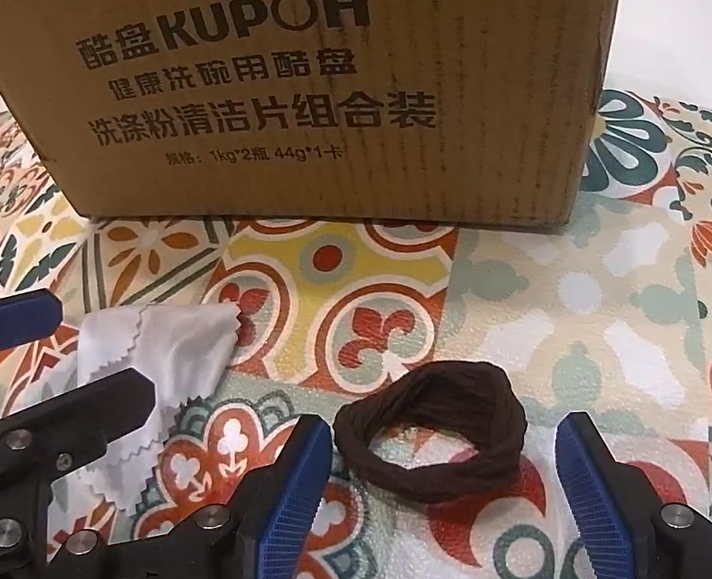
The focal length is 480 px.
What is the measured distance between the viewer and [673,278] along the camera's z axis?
0.145 meters

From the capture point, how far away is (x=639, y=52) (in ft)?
0.772

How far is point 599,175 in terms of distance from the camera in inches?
7.03

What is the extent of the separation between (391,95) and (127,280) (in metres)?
0.137

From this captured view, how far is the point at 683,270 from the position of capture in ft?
0.478

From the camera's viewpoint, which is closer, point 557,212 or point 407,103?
point 407,103

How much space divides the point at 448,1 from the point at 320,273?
0.104m

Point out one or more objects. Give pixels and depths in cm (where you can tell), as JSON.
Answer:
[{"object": "cloth", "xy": [181, 353], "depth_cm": 14.6}, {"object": "dark brown hair tie", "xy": [428, 430]}, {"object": "tall open-topped cardboard box", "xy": [313, 59], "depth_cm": 12.2}]

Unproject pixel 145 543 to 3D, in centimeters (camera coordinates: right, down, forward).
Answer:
(-4.3, 4.8, 7.7)

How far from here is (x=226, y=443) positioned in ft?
0.471

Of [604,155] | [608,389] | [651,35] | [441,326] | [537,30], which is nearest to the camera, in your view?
[537,30]

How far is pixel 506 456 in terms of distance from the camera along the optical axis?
106 millimetres

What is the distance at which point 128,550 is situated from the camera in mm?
74

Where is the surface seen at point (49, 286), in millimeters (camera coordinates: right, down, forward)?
(-156, -2, 204)

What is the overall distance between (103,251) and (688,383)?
0.247 m

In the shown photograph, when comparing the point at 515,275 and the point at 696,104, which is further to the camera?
the point at 696,104

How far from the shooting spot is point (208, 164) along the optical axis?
16.8 cm

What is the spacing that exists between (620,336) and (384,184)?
9.5 centimetres
